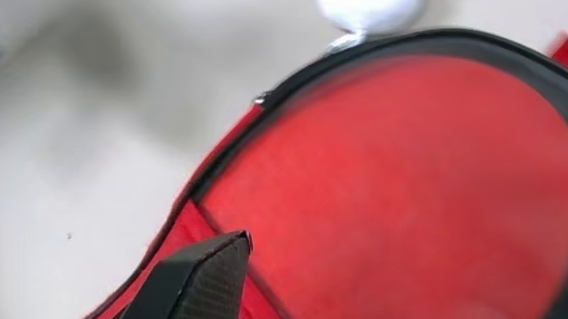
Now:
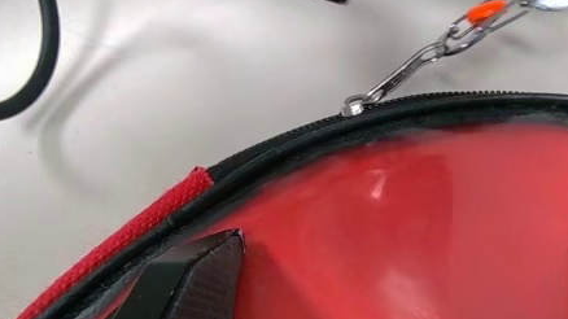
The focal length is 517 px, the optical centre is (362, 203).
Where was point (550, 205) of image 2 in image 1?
[412, 106]
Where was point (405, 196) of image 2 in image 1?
[341, 113]
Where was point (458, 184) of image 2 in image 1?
[367, 103]
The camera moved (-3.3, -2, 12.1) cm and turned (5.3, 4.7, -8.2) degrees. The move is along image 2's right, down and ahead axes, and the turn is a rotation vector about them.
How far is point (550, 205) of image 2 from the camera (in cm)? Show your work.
Same point in image 1: (412, 106)
Lens distortion: small
Corrected for the turn = (412, 106) rotated by (-5.3, -4.7, 8.2) degrees = (379, 160)
Disparity in x = 379 − 550 = -171 px
Pixels from centre = 379 − 362 = 17 px
Depth = (focal length × move right − pixels from centre × move ahead) / disparity = (517 × (-3.3) − 17 × 12.1) / (-171) = (-1706.1 − 205.7) / (-171) = -1911.8 / (-171) = 11.2 cm
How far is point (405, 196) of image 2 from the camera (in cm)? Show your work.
Same point in image 1: (341, 113)
Lens distortion: small
Corrected for the turn = (341, 113) rotated by (-5.3, -4.7, 8.2) degrees = (309, 156)
Disparity in x = 309 − 405 = -96 px
Pixels from centre = 309 − 362 = -53 px
Depth = (focal length × move right − pixels from centre × move ahead) / disparity = (517 × (-3.3) − (-53) × 12.1) / (-96) = (-1706.1 − (-641.3)) / (-96) = -1064.8 / (-96) = 11.1 cm
